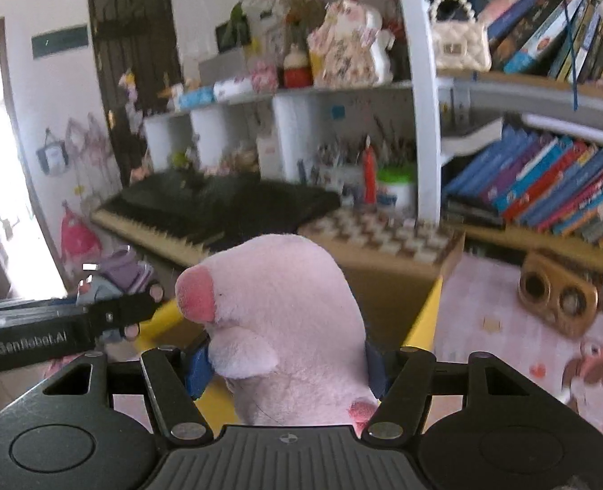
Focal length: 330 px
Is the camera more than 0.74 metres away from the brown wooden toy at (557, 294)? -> no
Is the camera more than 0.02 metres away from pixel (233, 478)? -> yes
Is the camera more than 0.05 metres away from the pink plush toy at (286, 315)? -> yes
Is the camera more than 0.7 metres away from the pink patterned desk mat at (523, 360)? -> no
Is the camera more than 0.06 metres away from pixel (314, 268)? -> yes
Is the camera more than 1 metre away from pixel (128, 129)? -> yes
